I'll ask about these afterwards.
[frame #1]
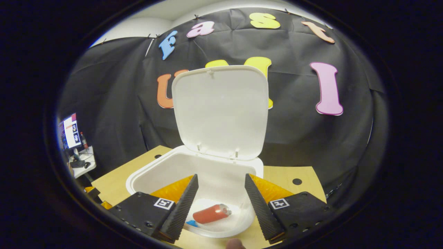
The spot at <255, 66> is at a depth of 44.7 cm.
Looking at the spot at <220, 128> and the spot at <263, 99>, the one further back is the spot at <220, 128>.
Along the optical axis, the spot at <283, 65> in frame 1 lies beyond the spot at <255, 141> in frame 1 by 19.4 cm.
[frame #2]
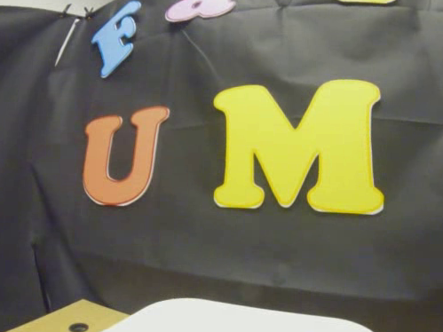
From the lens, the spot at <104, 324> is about 58.4 cm away.
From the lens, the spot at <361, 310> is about 42.8 cm away.
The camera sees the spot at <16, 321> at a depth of 70.7 cm.
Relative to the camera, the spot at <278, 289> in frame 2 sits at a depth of 52.2 cm.
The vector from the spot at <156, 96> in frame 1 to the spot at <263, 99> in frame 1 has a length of 86.7 cm.
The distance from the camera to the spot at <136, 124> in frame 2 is 75.9 cm.
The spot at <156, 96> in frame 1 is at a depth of 73.8 cm.
